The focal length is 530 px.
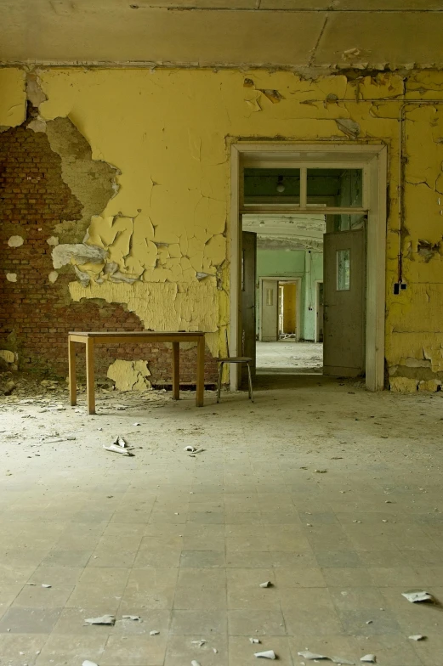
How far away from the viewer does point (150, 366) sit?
20.1 ft

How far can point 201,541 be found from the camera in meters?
2.12

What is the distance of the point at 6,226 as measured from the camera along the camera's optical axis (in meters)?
6.02

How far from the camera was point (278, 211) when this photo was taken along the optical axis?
20.4 ft

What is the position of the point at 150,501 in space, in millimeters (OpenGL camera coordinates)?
(-346, -818, -2576)

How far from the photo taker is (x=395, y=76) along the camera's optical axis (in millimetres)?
5977

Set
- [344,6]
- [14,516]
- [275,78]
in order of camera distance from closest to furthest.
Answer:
[14,516]
[344,6]
[275,78]

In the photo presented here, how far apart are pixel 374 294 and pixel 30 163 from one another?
4190 mm

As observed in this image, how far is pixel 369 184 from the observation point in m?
6.28

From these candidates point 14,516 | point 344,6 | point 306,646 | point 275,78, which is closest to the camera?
point 306,646

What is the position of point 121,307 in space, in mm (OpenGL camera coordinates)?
(-1147, 287, -6078)

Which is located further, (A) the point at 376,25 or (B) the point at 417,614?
(A) the point at 376,25

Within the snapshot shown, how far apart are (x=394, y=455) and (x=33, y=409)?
10.6 feet

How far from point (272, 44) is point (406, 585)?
17.8 ft

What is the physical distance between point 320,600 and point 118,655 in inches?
25.4

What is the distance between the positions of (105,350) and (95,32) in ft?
11.0

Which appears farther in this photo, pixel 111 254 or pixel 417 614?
pixel 111 254

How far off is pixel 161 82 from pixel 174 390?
3.44 meters

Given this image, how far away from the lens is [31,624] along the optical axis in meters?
1.55

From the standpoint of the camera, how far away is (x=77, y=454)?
346 cm

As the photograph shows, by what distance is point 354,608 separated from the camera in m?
1.64

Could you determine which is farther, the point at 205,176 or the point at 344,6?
the point at 205,176

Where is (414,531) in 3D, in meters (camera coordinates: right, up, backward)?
(0.81, -0.83, -2.23)
